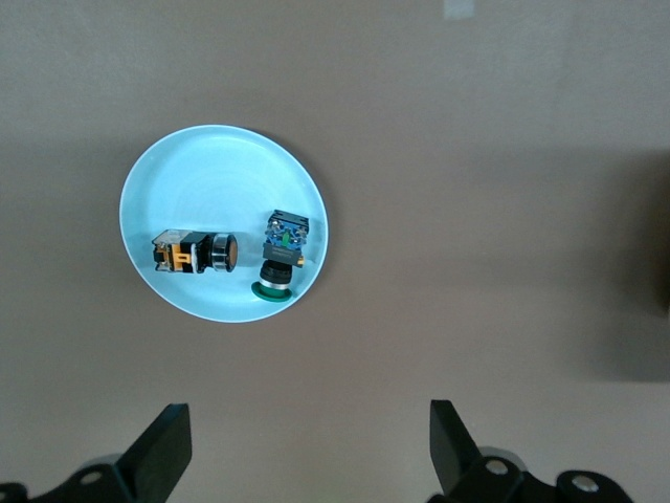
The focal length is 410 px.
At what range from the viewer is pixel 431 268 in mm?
400

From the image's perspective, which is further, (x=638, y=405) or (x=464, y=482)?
(x=638, y=405)

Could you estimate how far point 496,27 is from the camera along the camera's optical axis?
32.3 centimetres

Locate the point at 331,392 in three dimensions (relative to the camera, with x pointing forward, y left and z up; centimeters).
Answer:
(45.3, 0.8, -15.2)

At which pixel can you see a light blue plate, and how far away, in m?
(209, 162), 0.358 m

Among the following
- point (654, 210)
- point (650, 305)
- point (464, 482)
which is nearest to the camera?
point (464, 482)

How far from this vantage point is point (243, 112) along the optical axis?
0.345m

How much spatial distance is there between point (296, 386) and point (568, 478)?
1.237 feet

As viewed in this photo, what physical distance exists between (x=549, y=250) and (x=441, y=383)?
0.181 metres

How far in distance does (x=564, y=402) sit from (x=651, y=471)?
0.169 m

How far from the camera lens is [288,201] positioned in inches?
14.63

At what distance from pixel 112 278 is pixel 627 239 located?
50.7 cm

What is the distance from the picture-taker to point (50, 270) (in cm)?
39.6

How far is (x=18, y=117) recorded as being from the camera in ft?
1.128

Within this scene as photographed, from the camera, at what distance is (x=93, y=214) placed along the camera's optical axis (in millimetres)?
376

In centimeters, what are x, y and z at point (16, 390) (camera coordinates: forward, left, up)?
(44.7, 35.8, -14.9)

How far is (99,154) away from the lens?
0.356 m

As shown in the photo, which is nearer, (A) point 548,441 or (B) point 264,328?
(B) point 264,328

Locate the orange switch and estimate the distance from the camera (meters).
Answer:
[194, 252], 0.349 meters
